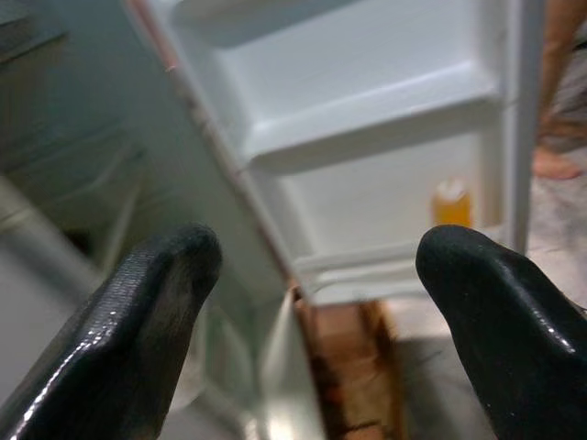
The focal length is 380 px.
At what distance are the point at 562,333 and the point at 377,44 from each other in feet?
1.389

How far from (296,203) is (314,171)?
6.4cm

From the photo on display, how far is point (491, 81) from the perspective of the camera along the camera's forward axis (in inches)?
15.76

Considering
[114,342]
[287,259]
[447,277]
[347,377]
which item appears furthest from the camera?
[347,377]

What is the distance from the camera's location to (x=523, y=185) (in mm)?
437

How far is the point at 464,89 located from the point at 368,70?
0.109 m

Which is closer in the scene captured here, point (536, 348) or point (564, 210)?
point (536, 348)

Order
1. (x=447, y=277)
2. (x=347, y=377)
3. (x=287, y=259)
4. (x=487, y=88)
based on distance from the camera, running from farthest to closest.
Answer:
(x=347, y=377) → (x=287, y=259) → (x=487, y=88) → (x=447, y=277)

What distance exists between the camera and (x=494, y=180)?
0.479 meters

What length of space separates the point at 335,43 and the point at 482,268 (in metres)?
0.409

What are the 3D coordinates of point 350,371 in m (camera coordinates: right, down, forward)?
(0.129, 0.358, 0.881)

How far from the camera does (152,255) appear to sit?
0.075 metres

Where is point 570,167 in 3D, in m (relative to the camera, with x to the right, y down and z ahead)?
(0.831, -0.157, 1.137)

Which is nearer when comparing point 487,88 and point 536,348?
point 536,348

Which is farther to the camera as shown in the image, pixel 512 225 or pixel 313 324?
pixel 313 324

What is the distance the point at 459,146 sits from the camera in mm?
465

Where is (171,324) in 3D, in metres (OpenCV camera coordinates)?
(-0.025, 0.021, 0.077)

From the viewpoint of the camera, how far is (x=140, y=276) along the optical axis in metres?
0.068

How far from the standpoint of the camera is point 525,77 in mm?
368

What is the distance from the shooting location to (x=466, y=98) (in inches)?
16.17

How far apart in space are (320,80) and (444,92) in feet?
0.471

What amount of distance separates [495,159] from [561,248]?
2.149 feet

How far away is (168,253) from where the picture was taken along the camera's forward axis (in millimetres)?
76
